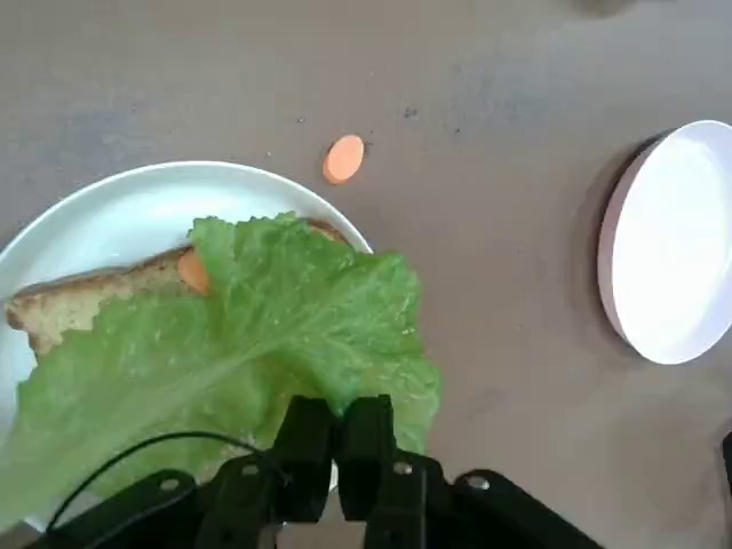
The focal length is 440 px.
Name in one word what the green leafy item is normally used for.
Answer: Eating
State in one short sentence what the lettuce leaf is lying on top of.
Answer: The lettuce leaf is lying on top of a slice of bread on a plate.
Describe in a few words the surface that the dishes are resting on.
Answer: A plain brownish-grey tabletop
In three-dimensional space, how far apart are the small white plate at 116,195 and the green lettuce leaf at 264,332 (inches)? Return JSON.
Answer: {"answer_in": 3.7}
